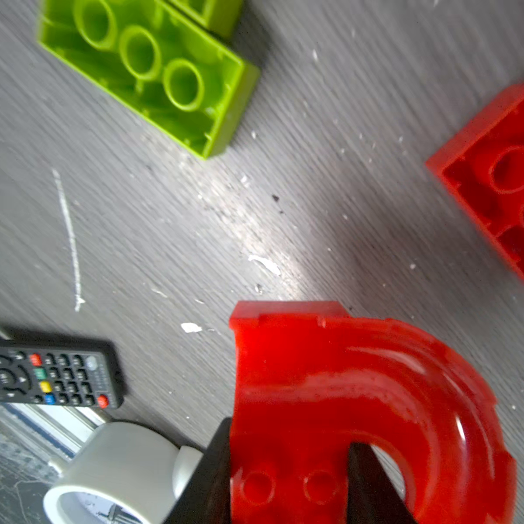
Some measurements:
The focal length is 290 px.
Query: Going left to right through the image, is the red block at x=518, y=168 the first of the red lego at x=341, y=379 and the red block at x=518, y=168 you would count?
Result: No.
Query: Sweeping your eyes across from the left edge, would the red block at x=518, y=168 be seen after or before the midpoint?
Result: After.
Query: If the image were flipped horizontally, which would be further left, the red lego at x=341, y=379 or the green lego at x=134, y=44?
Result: The red lego.
